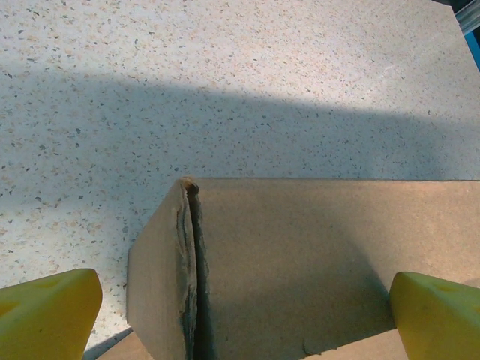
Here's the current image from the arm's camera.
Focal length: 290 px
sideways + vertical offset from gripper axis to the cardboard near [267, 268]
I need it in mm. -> 6 millimeters to the right, 14 millimeters up.
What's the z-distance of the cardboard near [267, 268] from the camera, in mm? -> 81 millimeters.
